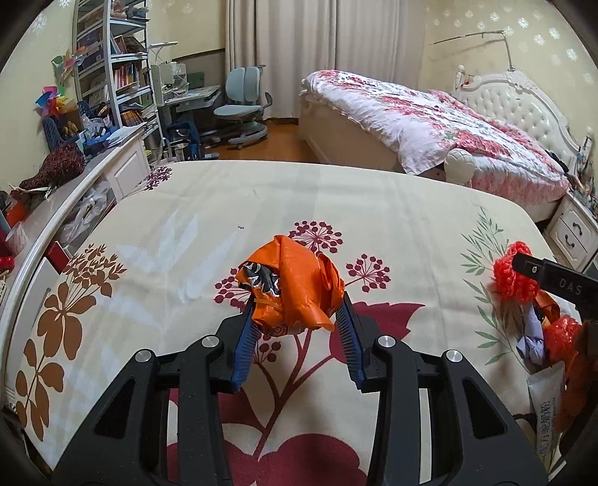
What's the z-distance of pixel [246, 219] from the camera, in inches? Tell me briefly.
Pixel [246, 219] sits about 9.8 inches away.
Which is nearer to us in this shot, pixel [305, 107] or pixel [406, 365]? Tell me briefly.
That's pixel [406, 365].
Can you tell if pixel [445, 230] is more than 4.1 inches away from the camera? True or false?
True.
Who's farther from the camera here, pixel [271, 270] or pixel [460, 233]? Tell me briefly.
My answer is pixel [460, 233].
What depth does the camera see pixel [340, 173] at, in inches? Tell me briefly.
Roughly 13.1 inches.
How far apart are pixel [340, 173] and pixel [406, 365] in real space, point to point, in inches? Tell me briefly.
Just about 12.1 inches.
